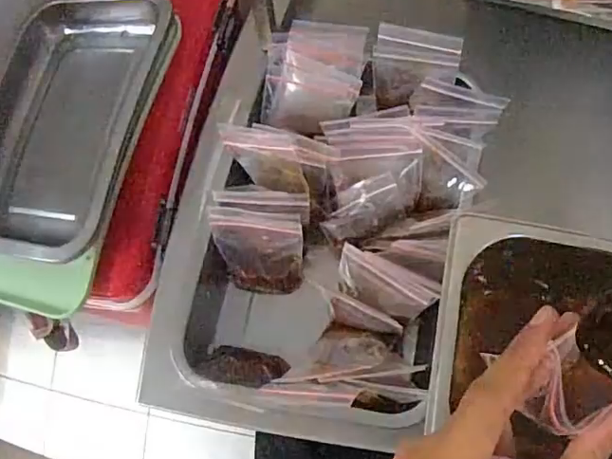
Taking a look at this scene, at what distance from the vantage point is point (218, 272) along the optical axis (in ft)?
1.518

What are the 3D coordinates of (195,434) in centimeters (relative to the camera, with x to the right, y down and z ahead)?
(-26.6, 43.5, 123.0)

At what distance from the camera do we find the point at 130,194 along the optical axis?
506 mm

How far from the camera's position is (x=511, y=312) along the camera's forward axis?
1.144ft

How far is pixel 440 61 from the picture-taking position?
0.445 metres

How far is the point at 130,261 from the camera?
19.55 inches

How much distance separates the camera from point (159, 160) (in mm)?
514

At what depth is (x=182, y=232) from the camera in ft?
1.606

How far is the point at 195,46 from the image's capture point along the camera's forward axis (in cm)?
54.1

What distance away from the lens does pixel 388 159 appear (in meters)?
0.440
